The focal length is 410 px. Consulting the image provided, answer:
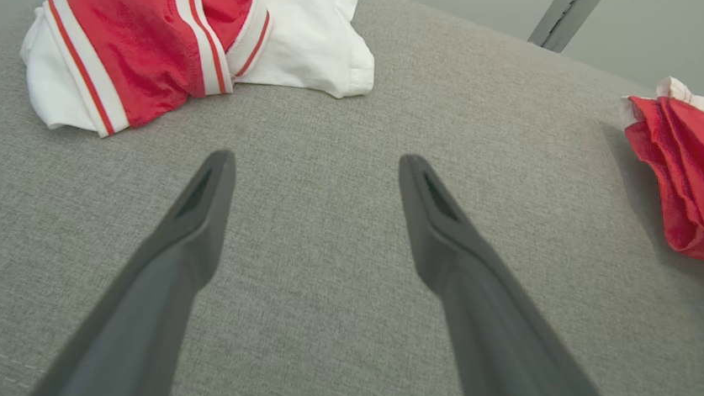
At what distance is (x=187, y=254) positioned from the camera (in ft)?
0.247

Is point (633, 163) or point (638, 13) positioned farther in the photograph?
point (638, 13)

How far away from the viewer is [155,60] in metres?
0.221

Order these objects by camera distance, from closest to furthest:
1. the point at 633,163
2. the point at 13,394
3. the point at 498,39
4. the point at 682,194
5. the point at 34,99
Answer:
the point at 13,394, the point at 34,99, the point at 682,194, the point at 633,163, the point at 498,39

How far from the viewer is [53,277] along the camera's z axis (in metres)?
0.179

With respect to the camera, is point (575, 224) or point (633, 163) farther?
point (633, 163)

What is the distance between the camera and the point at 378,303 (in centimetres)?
22.0

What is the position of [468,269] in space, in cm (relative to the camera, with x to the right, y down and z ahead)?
(2.0, 1.2, 7.7)

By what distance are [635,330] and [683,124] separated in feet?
0.527

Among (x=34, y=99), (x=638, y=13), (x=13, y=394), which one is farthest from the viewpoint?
(x=638, y=13)

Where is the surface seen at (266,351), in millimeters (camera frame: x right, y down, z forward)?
(-40, 70, 196)

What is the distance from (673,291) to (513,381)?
0.284 metres

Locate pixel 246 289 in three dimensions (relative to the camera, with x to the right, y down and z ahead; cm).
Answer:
(-5.2, 4.5, 20.3)

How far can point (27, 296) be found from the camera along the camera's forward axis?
0.174m

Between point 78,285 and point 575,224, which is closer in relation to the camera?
point 78,285

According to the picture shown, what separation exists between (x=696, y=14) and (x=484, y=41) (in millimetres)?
622

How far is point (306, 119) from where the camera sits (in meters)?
0.272

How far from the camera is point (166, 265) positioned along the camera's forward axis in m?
0.071

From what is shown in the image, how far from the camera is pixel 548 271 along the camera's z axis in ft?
0.859

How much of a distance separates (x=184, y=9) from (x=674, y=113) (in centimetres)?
35.9

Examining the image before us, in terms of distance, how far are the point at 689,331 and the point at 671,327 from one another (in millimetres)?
13

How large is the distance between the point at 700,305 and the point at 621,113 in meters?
0.199

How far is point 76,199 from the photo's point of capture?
196 mm
